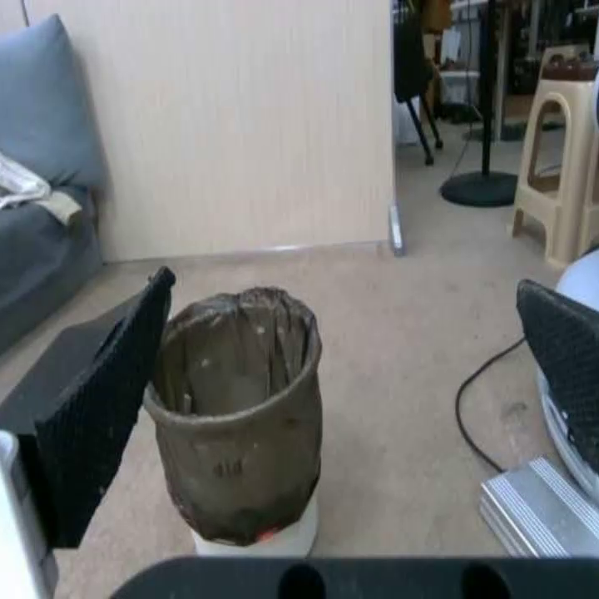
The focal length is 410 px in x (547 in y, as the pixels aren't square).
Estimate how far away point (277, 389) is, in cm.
70.5
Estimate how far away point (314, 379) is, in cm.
55.4
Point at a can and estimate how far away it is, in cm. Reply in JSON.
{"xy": [235, 415], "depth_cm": 46.0}
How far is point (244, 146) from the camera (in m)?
1.56
